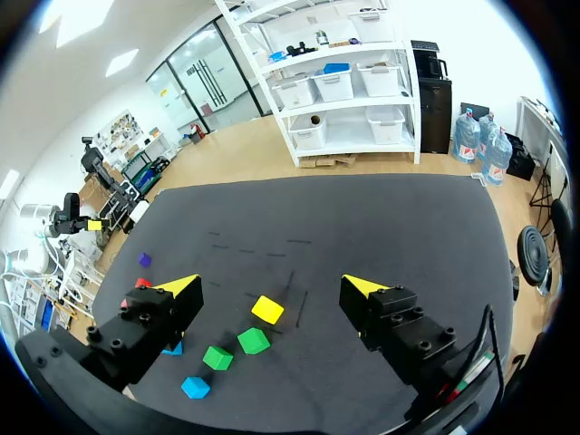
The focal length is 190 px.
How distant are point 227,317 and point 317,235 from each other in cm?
21.6

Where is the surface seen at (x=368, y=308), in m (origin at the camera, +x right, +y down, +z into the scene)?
(0.041, 0.044, 0.071)

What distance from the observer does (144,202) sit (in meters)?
2.061

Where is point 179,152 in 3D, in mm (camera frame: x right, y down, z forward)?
(-2279, -1365, 3926)

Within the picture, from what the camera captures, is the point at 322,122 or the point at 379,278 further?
the point at 322,122

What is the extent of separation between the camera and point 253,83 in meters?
2.788

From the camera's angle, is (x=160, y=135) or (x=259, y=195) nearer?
(x=259, y=195)

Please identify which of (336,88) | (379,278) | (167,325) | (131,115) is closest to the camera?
(167,325)

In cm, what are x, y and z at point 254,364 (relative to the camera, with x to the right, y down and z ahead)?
(-3.4, 22.7, 21.4)

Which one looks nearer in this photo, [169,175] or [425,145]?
[425,145]

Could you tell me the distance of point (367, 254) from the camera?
10.79 inches

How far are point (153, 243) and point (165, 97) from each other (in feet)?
14.757

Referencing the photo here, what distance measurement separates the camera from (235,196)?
1.692 feet

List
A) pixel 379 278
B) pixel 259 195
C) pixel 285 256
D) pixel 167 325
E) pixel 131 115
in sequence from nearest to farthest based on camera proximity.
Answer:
pixel 167 325 < pixel 379 278 < pixel 285 256 < pixel 259 195 < pixel 131 115

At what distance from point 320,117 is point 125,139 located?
12.552 ft

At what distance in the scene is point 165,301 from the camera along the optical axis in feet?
0.222

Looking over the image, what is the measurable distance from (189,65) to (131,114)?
5.375 ft

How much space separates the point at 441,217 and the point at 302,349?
316 mm

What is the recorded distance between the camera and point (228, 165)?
2394 mm

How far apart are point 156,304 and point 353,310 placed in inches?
3.71

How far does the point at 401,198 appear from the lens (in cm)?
31.2

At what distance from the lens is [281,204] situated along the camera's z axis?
0.426m

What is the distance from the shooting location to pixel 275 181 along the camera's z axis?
49.0 centimetres
